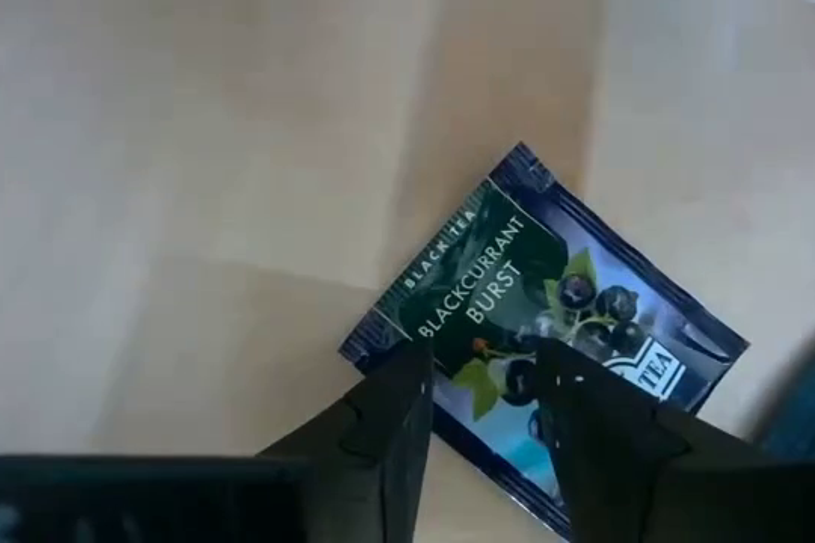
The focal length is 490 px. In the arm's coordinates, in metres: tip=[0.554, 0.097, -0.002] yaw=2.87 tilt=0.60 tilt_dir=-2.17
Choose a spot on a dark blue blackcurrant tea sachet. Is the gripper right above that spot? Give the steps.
Dark blue blackcurrant tea sachet: at (524, 273)
Going straight down, the gripper lands at: (488, 362)
Offset right in the image ~ 0.008 m
Offset up in the image ~ 0.020 m
Image right, in the arm's axes = (cos(yaw), sin(yaw)) = (cos(2.87), sin(2.87)) = (-0.963, 0.268)
Image up, in the arm's axes = (-sin(yaw), cos(yaw)) = (-0.268, -0.963)
Move = offset right * image right + offset up * image up = 0.008 * (-0.963, 0.268) + 0.020 * (-0.268, -0.963) = (-0.013, -0.017) m
Goal = tip + move = (0.554, 0.097) + (-0.013, -0.017) = (0.541, 0.080) m
Length of the move = sqrt((-0.013)**2 + (-0.017)**2) = 0.021 m
Lined up (within 0.02 m)? 0.021 >= 0.02, so no
